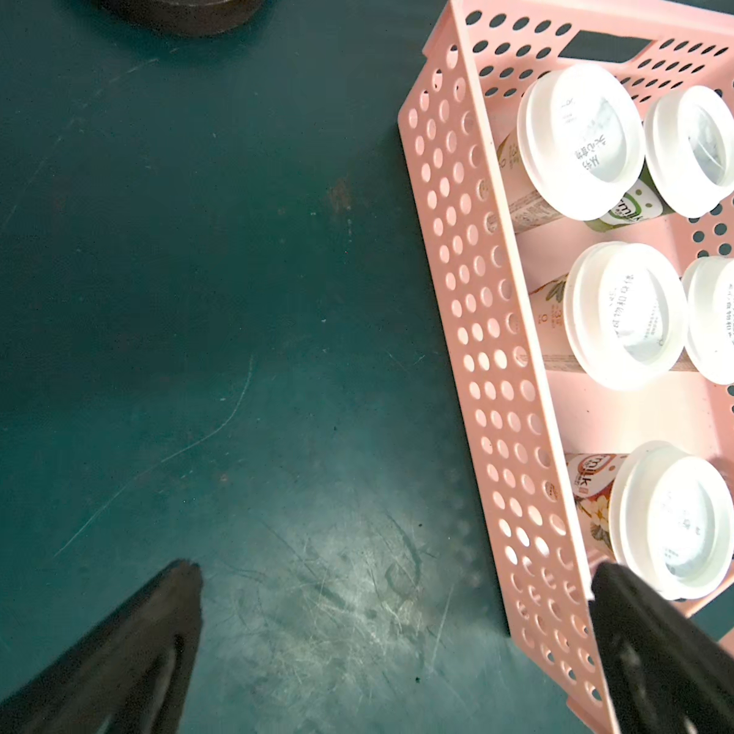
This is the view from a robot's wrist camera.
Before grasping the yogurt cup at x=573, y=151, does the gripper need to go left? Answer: No
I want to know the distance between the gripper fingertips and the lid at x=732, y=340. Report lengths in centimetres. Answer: Around 25.5 cm
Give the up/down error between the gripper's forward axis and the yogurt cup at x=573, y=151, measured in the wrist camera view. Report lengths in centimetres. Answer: 8.1 cm up
